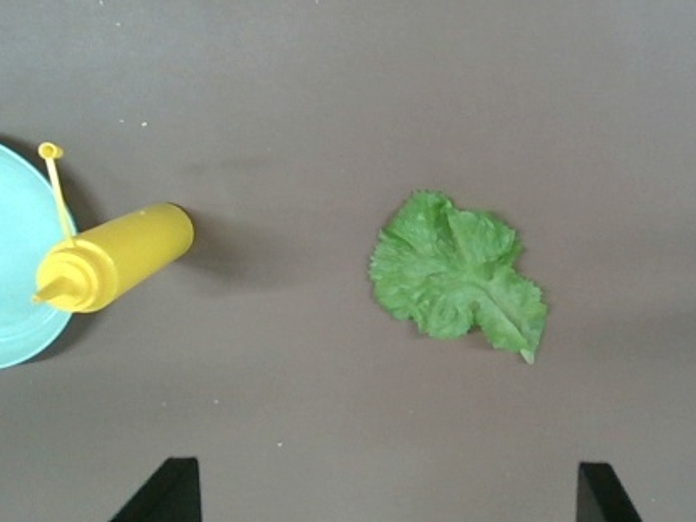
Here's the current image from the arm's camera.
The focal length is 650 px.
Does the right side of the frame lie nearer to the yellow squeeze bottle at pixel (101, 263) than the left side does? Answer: no
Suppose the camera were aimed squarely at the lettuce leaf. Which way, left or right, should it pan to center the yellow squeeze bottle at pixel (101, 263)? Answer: left
